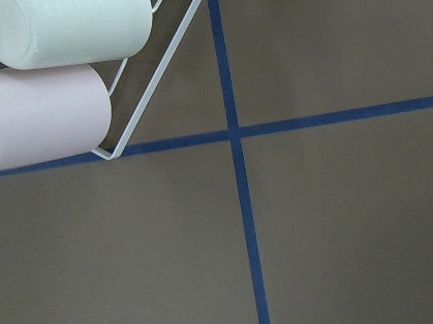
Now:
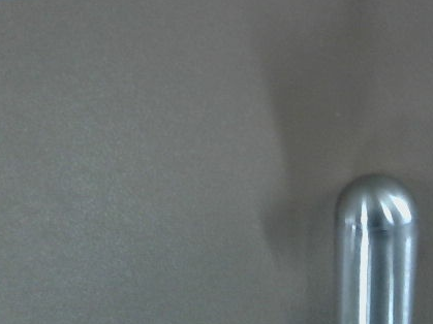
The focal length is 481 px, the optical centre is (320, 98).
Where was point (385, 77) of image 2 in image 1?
out of view
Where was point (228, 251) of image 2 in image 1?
[428, 216]
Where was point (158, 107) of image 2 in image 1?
[406, 156]
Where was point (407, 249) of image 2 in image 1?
out of view
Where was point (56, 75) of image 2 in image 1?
[373, 145]
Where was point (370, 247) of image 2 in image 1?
out of view
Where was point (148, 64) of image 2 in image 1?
[404, 140]
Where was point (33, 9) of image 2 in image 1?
[369, 123]
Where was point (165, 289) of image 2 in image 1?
[401, 235]
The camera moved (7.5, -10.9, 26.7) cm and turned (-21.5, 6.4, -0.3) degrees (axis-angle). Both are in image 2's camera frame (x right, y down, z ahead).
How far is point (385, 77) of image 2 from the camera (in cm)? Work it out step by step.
In image 1: out of view, so can't triangulate
Estimated depth ≈ 13.9 cm
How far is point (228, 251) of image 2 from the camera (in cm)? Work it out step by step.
In image 1: (428, 216)
Lens distortion: small
With the camera's turn undone = (428, 216) rotated by (21.5, -6.4, 0.3) degrees = (370, 33)
Disparity in y = 33 - 251 = -218 px
Pixels from centre = 33 - 98 = -65 px
Depth = (focal length · move down - pixels from centre · move ahead) / disparity = (481 · (-10.9) - (-65) · 26.7) / (-218) = (-5242.9 - (-1735.5)) / (-218) = -3507.4 / (-218) = 16.1 cm
